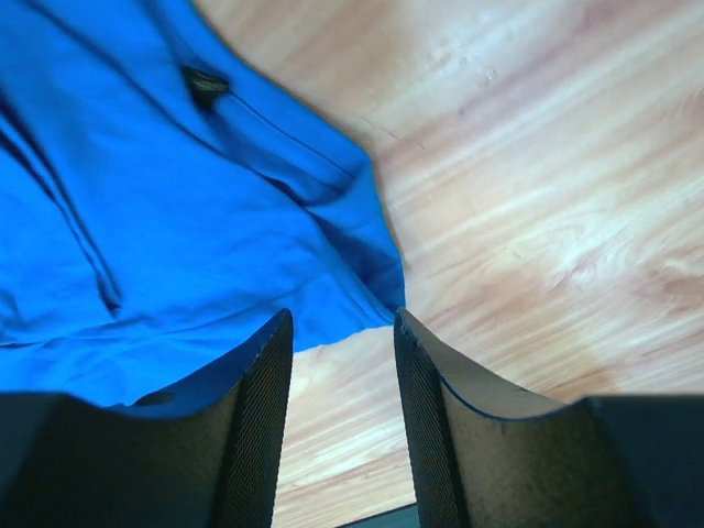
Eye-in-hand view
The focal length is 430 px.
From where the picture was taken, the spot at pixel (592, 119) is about 17.0 centimeters away.
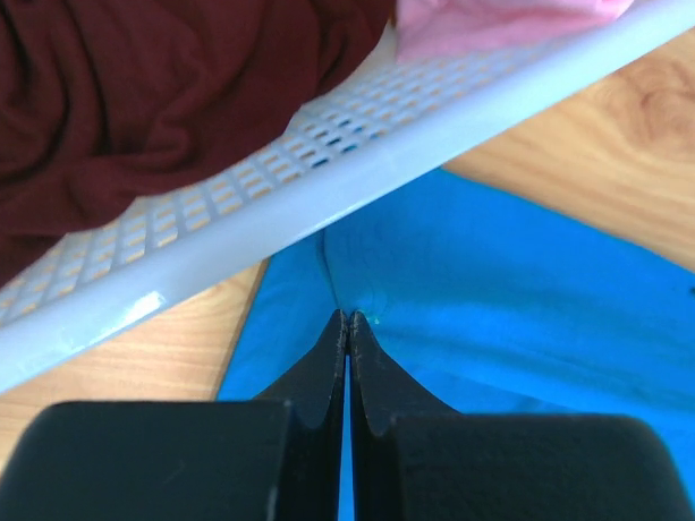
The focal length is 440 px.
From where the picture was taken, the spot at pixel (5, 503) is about 2.9 centimeters away.
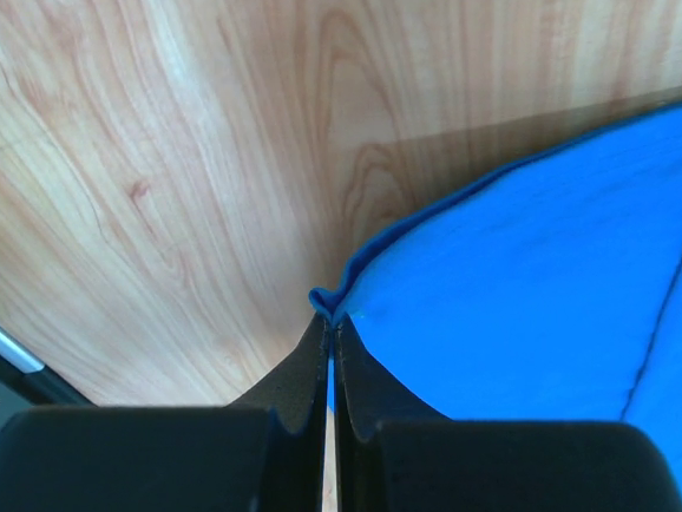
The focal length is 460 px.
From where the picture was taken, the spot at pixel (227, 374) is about 23.5 centimeters away.
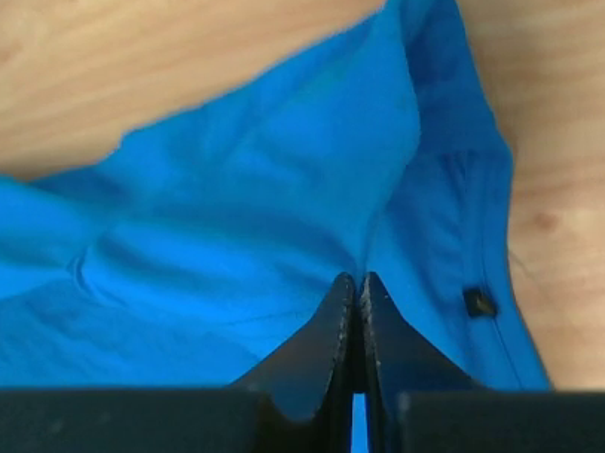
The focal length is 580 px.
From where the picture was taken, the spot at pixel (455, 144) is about 27.6 centimeters away.
